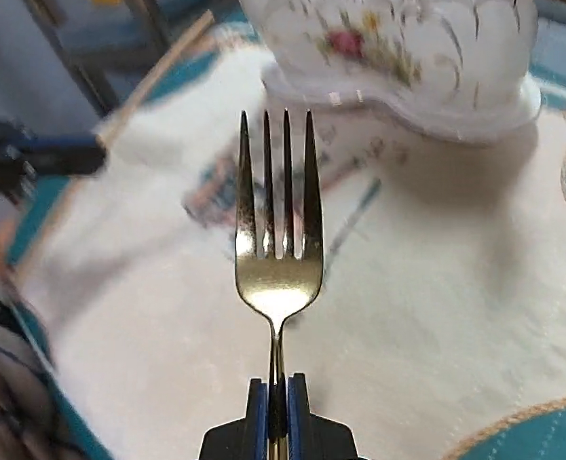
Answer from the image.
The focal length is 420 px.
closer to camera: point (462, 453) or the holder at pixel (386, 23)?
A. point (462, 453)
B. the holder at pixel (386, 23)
A
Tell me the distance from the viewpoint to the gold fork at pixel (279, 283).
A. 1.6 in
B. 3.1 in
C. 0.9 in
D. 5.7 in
D
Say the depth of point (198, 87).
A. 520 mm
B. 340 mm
B
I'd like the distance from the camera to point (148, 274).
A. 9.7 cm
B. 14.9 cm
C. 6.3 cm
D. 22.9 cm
D
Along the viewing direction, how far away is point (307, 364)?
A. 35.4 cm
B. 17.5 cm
B
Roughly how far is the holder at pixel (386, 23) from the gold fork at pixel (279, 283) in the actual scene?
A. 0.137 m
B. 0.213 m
A
